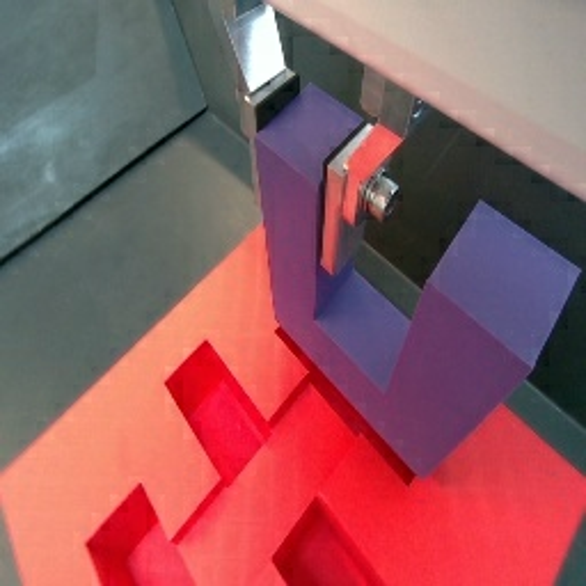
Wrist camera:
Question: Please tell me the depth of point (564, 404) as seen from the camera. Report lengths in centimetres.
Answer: 24.1 centimetres

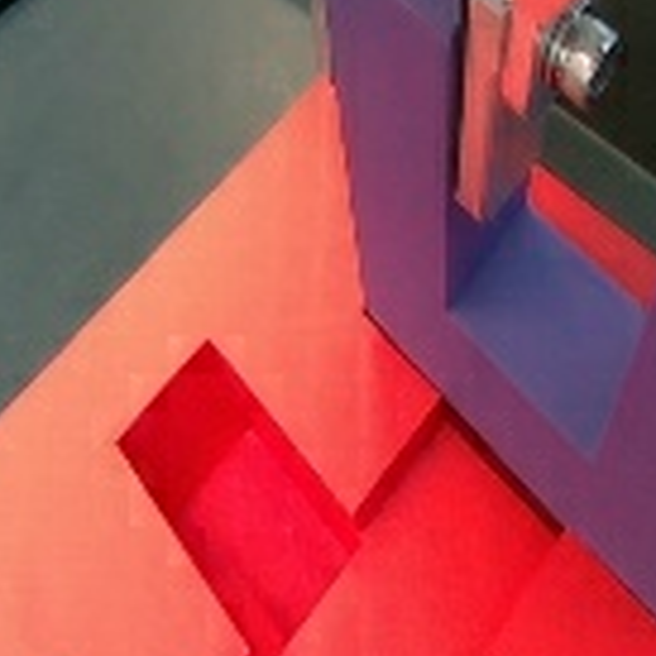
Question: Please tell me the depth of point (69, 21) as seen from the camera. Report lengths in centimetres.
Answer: 38.2 centimetres

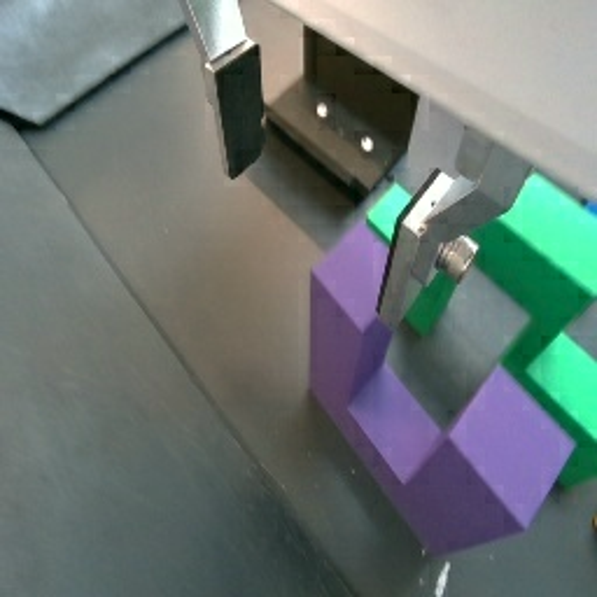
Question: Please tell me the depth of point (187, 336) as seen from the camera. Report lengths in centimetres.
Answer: 25.6 centimetres

